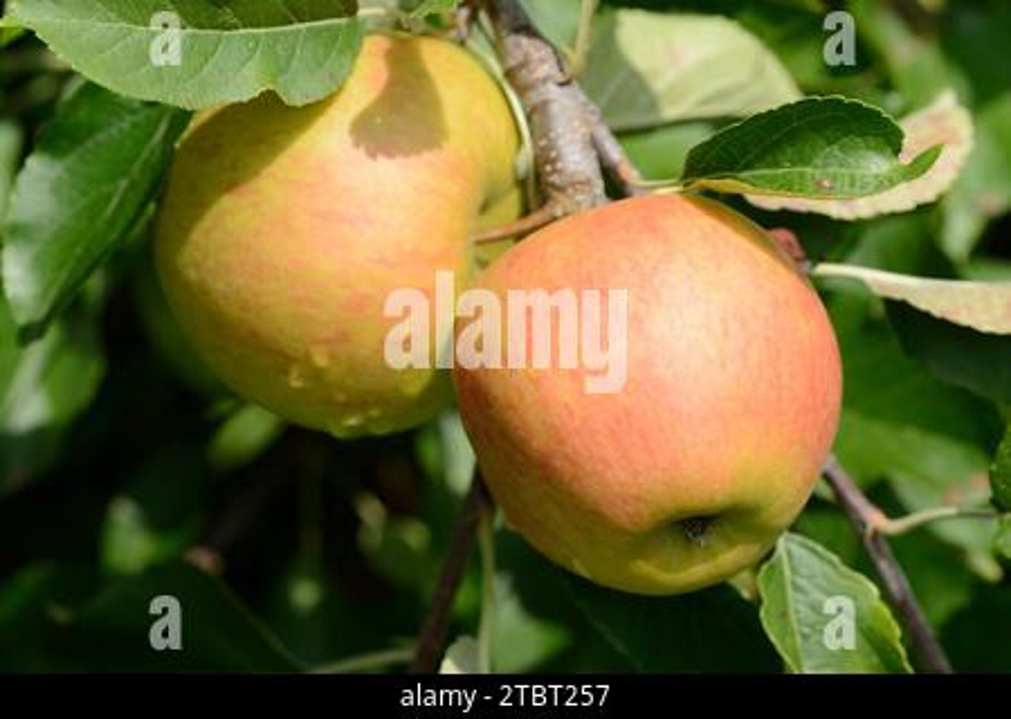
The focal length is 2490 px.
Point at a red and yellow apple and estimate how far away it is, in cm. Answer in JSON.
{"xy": [335, 230], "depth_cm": 46.5}
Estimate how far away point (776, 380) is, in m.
0.443
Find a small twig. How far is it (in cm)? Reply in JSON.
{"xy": [888, 567], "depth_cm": 50.6}
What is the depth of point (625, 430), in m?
0.438
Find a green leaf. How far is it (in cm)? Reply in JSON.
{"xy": [807, 153], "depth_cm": 45.7}
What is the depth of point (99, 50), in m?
0.450
